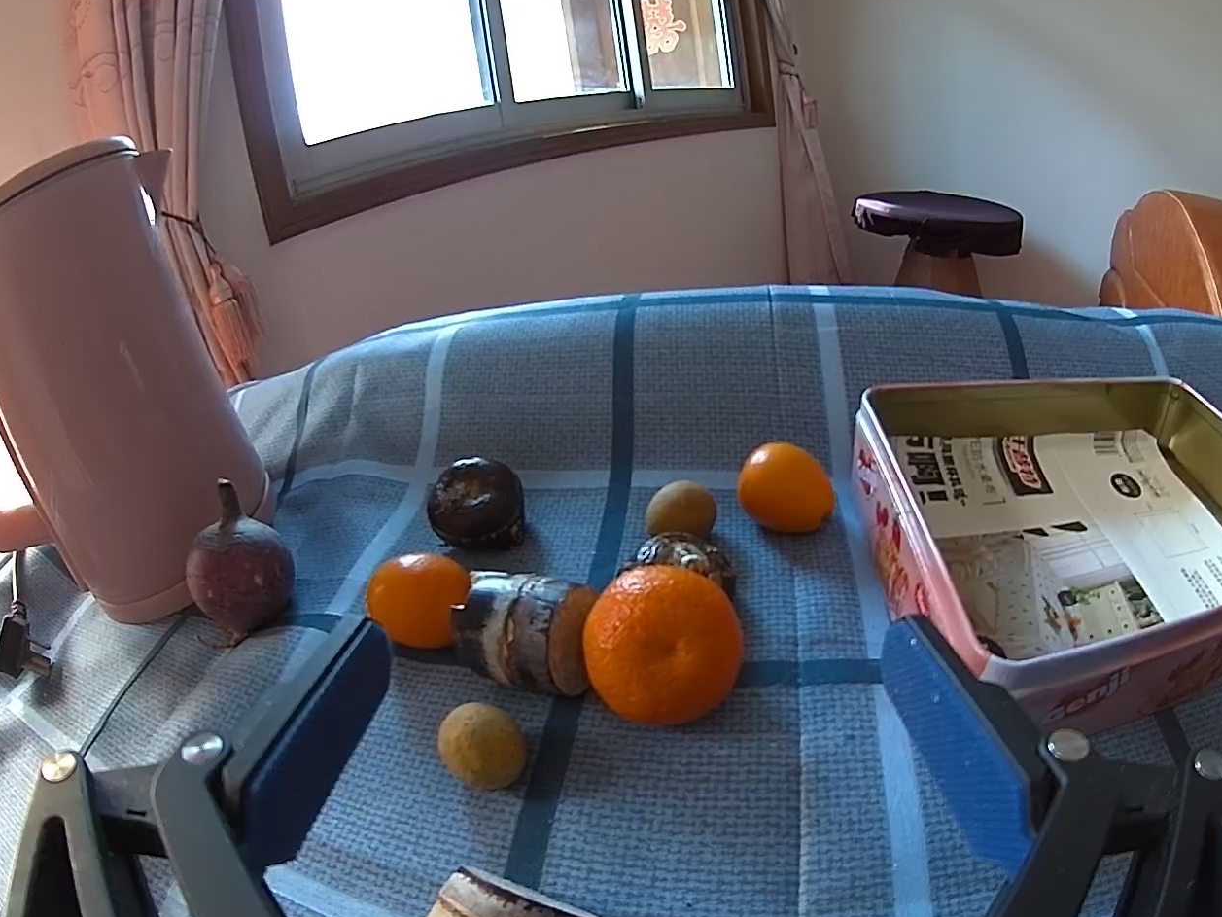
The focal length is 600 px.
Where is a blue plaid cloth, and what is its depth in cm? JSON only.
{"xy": [783, 875], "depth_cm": 12.3}
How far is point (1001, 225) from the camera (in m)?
1.520
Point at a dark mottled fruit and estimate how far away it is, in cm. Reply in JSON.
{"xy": [237, 564], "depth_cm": 20.2}
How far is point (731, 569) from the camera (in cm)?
21.0
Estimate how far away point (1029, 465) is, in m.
0.243
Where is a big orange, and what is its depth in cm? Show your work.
Position in the image: (663, 634)
Edges: (583, 645), (742, 645)
Apparent size = 742 − 583 = 159 px
Actual size ≈ 4.5 cm
Distance from the camera = focal length × actual size / apparent size = 600 × 4.5 / 159 = 17.0 cm
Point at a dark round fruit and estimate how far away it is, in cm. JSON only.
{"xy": [474, 498], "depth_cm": 24.8}
